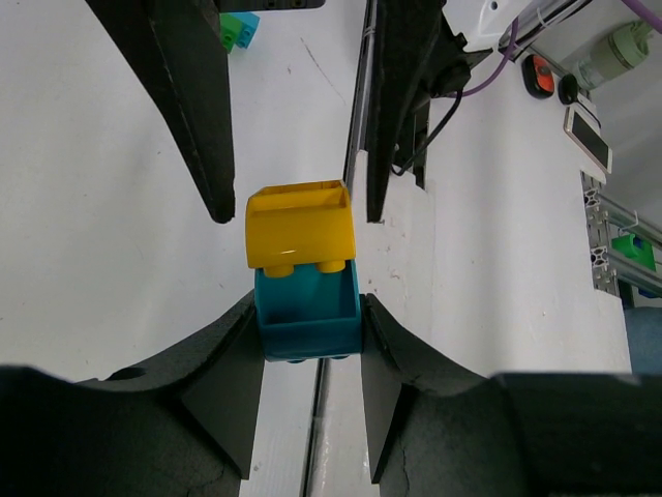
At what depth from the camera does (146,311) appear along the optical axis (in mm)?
335

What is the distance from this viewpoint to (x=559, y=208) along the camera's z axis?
711 millimetres

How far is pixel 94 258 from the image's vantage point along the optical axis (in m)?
0.326

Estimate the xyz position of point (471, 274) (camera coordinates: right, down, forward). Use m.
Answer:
(0.197, 0.033, 0.562)

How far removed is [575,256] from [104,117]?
28.59 inches

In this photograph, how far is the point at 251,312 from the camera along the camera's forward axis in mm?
120

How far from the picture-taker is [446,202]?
22.57 inches

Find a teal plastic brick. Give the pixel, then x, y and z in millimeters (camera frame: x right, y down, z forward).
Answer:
(307, 326), at (-7, 23, 122)

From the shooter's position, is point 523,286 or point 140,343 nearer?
point 140,343

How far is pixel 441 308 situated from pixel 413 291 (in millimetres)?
56

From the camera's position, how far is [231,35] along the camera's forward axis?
0.418m

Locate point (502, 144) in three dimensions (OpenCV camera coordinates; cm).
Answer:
(28.9, -17.8, 67.4)

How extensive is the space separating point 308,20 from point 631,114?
2.886 feet

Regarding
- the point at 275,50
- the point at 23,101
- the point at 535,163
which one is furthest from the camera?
the point at 535,163

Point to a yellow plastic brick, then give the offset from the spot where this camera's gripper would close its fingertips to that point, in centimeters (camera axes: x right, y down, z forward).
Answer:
(301,233), offset (-0.2, -2.3, -3.3)

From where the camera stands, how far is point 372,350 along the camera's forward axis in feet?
0.330

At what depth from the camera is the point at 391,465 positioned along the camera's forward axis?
71 mm

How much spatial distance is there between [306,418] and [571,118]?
31.05 inches

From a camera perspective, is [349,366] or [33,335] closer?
[33,335]
